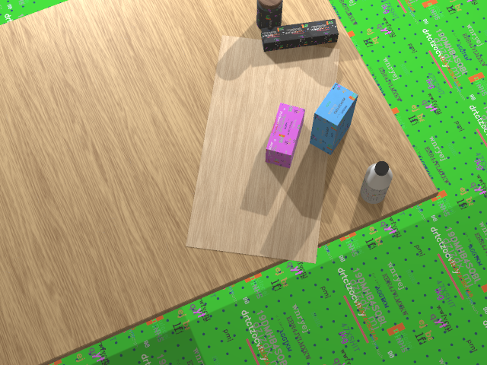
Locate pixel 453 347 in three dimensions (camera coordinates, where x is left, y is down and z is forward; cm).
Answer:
(-65.4, 51.2, 267.5)

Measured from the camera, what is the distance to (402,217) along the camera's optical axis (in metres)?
2.838

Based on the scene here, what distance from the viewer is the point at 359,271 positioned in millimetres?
2767

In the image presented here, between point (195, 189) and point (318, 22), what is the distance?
527 millimetres

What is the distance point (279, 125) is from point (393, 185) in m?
0.304

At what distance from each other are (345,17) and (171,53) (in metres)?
1.152

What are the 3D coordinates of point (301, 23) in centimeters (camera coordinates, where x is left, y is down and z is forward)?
(-14.5, -39.7, 214.2)

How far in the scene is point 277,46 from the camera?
7.030ft

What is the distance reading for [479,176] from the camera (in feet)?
9.489

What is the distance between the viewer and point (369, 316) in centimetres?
271.2

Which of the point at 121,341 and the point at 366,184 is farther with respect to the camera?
the point at 121,341

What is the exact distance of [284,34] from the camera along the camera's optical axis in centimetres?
212.9

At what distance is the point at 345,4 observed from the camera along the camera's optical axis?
10.340 ft

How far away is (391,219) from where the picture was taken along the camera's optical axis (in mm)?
2835

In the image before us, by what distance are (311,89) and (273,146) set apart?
225 millimetres
